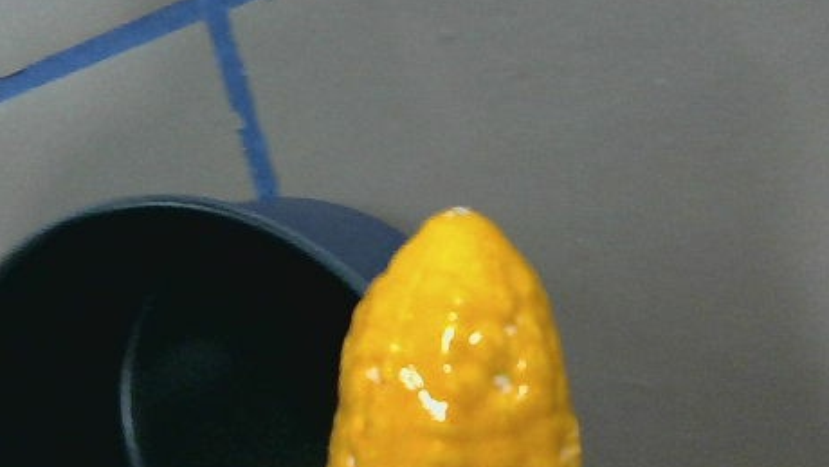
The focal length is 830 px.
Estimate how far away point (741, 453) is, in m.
0.256
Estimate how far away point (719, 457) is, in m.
0.258
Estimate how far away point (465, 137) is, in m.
0.280
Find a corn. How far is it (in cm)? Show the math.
Location: (455, 446)
Edge pixels: (339, 408), (572, 408)
Apparent size = 572 - 339 = 233 px
Physical size: about 3.5 cm
Distance from the camera = focal length * physical size / apparent size = 830 * 3.5 / 233 = 12.5 cm
